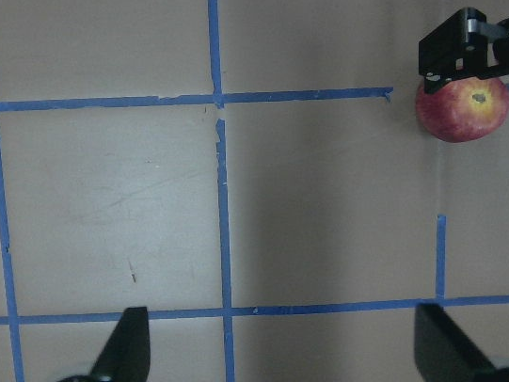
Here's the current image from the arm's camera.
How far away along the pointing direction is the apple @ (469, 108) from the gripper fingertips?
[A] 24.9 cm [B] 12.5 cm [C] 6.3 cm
A
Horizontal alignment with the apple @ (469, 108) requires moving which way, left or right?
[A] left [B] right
B
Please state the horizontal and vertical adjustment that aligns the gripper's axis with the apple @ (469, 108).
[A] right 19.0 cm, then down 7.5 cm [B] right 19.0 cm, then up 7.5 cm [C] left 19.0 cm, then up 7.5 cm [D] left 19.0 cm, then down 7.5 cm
B
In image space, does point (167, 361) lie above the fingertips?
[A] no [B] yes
A
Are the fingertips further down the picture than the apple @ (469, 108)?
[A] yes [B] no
A
